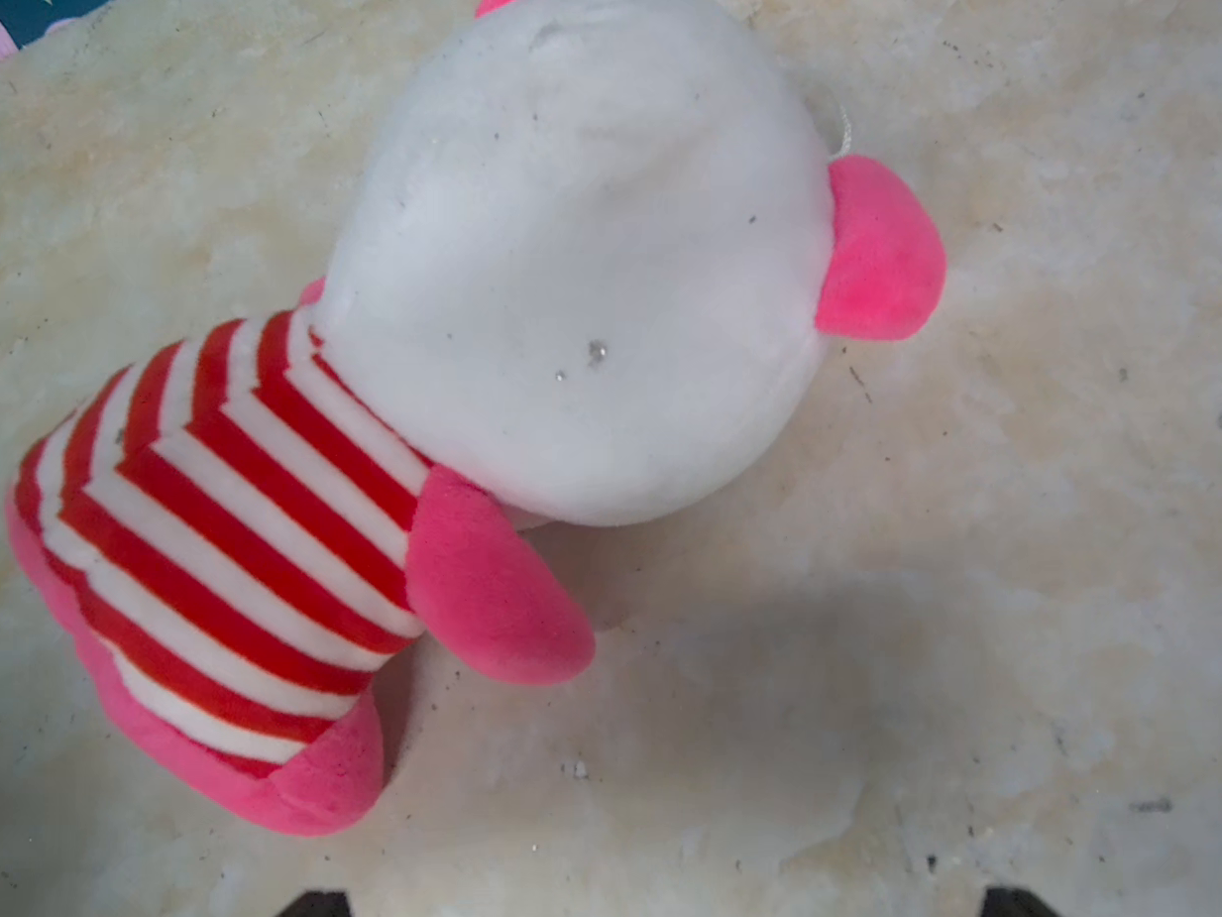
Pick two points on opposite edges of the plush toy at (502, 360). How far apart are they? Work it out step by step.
True size ≈ 17.1 cm
Opposite edges: (131, 736), (784, 77)
Size in the image = √((784 − 131)² + (736 − 77)²) = 928 px
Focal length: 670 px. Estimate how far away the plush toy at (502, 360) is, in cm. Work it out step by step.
Distance from the camera = focal length × true size ÷ size in the image = 670 × 17.1 ÷ 928 = 12.3 cm
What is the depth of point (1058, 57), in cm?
19.0
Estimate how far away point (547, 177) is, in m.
0.113
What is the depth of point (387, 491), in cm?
13.1
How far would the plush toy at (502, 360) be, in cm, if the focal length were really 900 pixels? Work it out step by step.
Distance from the camera = focal length × true size ÷ size in the image = 900 × 17.1 ÷ 928 = 16.6 cm
